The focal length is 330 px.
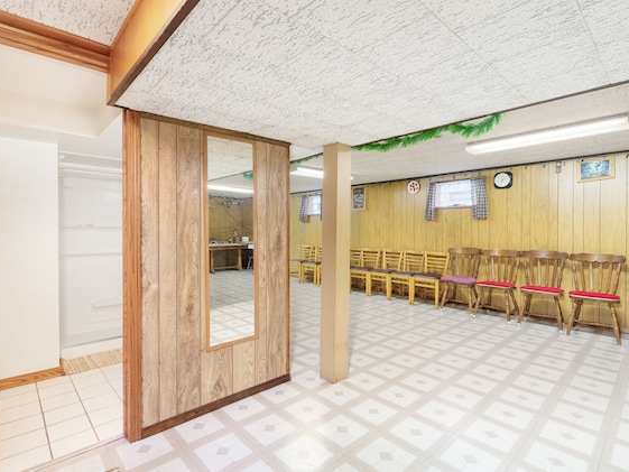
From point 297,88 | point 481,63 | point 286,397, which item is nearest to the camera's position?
point 481,63

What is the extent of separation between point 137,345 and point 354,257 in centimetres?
540

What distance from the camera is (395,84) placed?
1634 millimetres

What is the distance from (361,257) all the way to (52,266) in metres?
5.14

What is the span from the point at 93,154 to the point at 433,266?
5246 millimetres

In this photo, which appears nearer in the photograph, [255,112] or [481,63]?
[481,63]

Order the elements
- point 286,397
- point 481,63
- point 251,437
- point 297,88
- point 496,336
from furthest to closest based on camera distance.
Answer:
point 496,336
point 286,397
point 251,437
point 297,88
point 481,63

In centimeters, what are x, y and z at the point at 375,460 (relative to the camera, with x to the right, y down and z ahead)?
(34, 125, 184)

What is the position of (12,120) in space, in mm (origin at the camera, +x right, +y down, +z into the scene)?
(-2195, -840, 2407)

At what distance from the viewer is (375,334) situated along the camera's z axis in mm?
4053

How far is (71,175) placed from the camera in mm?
3754

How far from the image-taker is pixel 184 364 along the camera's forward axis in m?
2.22

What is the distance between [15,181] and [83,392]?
1.84 meters

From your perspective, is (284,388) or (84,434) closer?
(84,434)

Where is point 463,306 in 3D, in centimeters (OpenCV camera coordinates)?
(248, 118, 548)

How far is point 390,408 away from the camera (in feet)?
7.78

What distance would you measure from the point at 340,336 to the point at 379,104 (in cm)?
187

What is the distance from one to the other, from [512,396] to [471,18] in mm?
2665

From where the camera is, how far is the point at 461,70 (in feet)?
4.82

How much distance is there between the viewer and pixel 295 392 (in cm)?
262

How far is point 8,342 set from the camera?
2.75 m

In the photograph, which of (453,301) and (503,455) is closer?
(503,455)

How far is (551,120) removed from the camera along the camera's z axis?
9.75 feet
